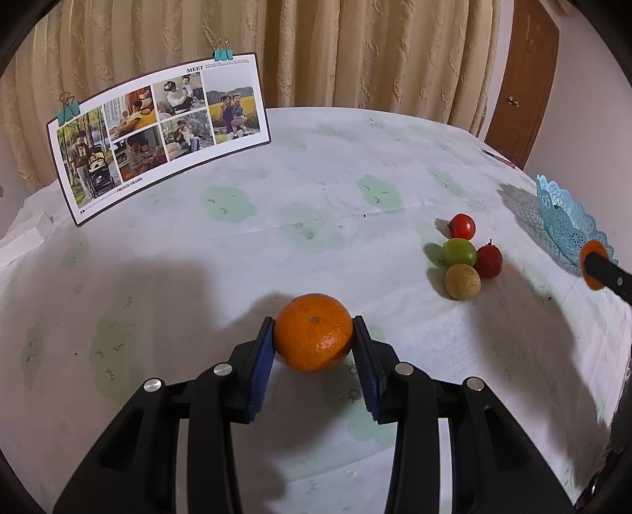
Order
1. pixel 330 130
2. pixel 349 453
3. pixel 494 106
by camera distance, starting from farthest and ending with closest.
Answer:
pixel 494 106 → pixel 330 130 → pixel 349 453

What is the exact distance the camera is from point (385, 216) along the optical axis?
0.218 meters

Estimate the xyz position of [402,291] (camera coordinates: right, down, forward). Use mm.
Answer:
(63, 21, 162)

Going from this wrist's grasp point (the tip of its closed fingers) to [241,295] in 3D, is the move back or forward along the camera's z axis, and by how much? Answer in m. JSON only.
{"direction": "forward", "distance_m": 0.022}

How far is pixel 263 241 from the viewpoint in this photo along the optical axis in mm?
186

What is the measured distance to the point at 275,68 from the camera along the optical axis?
579mm

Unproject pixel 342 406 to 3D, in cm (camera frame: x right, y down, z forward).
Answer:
(1.5, 7.6, 11.0)

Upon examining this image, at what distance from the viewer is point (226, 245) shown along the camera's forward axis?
181 mm

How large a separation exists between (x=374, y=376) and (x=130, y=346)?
14.6 cm

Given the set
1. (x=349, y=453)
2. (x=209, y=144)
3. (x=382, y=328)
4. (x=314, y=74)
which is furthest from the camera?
(x=314, y=74)

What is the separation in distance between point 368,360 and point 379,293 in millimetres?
82

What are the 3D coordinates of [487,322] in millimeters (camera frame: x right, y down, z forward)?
(132, 46, 145)

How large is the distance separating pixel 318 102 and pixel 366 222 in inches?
25.65

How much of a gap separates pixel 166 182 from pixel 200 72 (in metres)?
0.148

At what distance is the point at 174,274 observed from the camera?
0.522 feet

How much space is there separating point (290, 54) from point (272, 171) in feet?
1.928

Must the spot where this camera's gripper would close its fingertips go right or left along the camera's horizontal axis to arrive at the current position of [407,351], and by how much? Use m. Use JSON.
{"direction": "right", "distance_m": 0.057}

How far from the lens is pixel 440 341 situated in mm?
136

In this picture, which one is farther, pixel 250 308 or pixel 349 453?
pixel 250 308

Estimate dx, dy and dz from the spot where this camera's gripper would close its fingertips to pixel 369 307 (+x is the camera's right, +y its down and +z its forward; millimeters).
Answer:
(37, -5, 22)

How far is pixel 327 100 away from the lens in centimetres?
65.1

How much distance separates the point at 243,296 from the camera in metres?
0.152

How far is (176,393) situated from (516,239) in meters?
0.337

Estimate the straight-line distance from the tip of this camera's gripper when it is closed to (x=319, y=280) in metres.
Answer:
0.041

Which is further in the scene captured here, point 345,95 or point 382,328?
point 345,95

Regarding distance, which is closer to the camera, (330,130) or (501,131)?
(330,130)

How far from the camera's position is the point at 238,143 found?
0.292m
